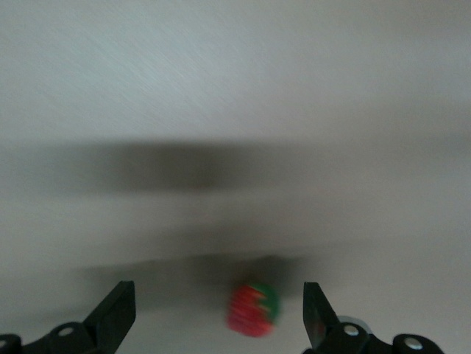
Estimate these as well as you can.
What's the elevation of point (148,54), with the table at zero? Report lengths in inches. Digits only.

0.0

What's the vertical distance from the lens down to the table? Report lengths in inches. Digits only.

6.6

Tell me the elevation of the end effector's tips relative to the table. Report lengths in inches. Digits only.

0.9

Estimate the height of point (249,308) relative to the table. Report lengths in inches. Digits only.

0.6

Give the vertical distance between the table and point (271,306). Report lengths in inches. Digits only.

0.6

